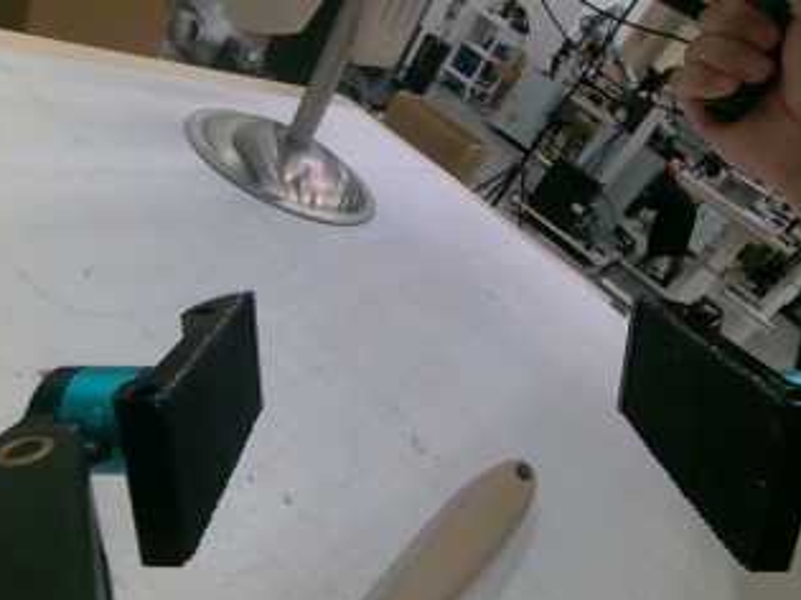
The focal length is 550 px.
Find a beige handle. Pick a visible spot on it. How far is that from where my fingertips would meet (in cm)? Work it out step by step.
Where the fingertips would meet: pixel (436, 341), depth ≈ 11.4 cm
Beige handle: pixel (484, 512), depth ≈ 20.9 cm
Ahead = object depth − fingertip depth = 20.9 − 11.4 = 9.5 cm
Right of the fingertips ≈ 2.6 cm
Down from the fingertips ≈ 7.1 cm
Distance = √(ahead² + right² + down²) = √(9.5² + 2.6² + 7.1²) = 12.1 cm
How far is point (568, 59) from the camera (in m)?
4.45
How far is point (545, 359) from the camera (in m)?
0.38
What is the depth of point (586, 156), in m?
3.36
